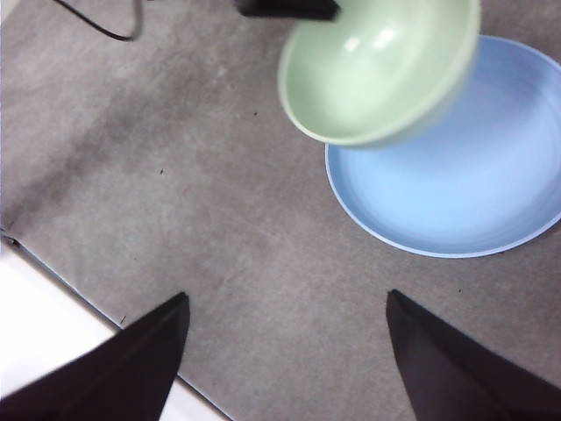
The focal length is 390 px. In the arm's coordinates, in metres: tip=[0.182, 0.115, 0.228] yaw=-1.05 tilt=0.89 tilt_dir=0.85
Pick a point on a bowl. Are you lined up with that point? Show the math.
Bowl: pixel (376, 69)
Spot straight below the gripper: (386, 363)
Gap right in the image ≈ 0.024 m (as if seen from straight overhead; perspective puts the point's pixel left of the landing spot)
Gap up in the image ≈ 0.204 m
Image right, in the arm's axes = (cos(yaw), sin(yaw)) = (cos(-1.05), sin(-1.05)) = (0.498, -0.867)
Image up, in the arm's axes = (-sin(yaw), cos(yaw)) = (0.867, 0.498)
Move = gap right × image right + gap up × image up = 0.024 × (0.498, -0.867) + 0.204 × (0.867, 0.498) = (0.189, 0.081) m
Goal = tip + move = (0.182, 0.115) + (0.189, 0.081) = (0.371, 0.196) m
Length of the move = √(0.189² + 0.081²) = 0.206 m
Lined up (within 0.02 m)? 0.206 ≥ 0.02, so no
